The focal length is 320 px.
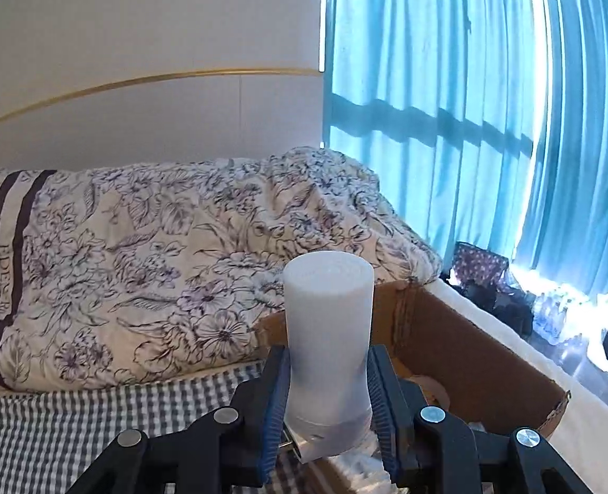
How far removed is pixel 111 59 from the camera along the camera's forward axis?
2.987ft

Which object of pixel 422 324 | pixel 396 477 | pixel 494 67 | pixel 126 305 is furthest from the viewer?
pixel 494 67

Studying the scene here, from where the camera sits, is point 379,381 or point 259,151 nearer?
point 379,381

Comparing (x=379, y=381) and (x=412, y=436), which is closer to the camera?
(x=412, y=436)

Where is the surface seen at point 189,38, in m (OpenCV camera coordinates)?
(-0.438, -0.786, 0.981)

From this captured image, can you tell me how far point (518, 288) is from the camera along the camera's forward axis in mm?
1705

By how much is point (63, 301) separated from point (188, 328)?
1.014ft

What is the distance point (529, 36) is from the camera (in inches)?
54.72

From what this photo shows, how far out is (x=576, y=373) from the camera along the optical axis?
1115 millimetres

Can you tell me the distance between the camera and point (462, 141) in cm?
155.0

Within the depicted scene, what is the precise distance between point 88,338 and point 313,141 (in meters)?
1.088

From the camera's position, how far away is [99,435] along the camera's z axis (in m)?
0.342

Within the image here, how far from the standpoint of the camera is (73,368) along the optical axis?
0.401 metres

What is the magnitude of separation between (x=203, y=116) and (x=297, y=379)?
1.194 metres

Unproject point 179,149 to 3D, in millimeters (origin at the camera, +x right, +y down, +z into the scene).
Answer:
(-470, -371, 1120)

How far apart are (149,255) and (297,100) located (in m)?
0.874

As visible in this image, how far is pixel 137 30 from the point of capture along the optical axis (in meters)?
0.900

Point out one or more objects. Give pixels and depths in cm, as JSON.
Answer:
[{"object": "white plastic bottle", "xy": [327, 332], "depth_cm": 10.4}, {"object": "bunched floral quilt", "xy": [155, 269], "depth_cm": 58.7}, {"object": "cardboard box", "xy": [475, 359], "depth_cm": 32.4}, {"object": "grey checked sheet", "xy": [75, 437], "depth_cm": 32.8}]
